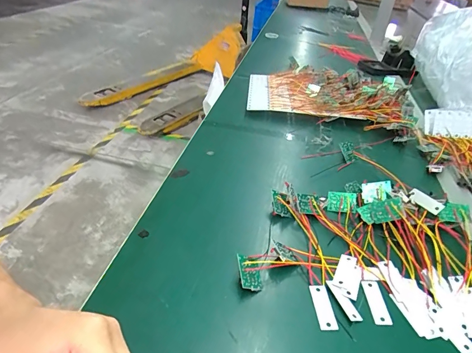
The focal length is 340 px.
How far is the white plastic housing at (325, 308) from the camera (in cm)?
33.0
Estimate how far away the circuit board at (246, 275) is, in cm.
34.2
